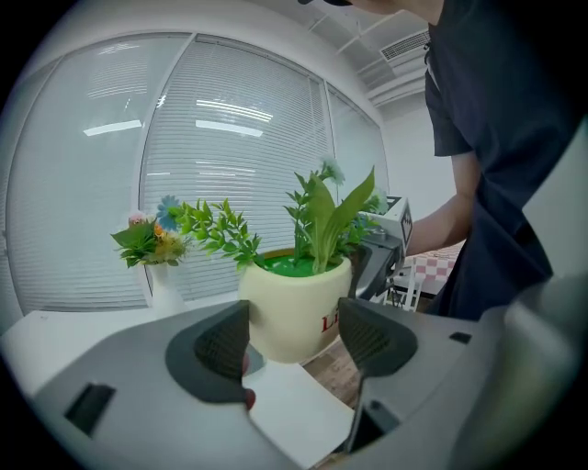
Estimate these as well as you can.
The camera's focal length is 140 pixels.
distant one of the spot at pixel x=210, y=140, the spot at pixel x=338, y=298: spot at pixel x=210, y=140
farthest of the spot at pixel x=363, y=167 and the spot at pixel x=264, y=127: spot at pixel x=363, y=167
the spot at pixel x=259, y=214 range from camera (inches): 23.0
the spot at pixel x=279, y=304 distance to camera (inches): 3.0
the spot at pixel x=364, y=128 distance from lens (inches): 42.0
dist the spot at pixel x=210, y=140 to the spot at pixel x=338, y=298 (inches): 25.9
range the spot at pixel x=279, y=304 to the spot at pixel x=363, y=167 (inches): 49.9
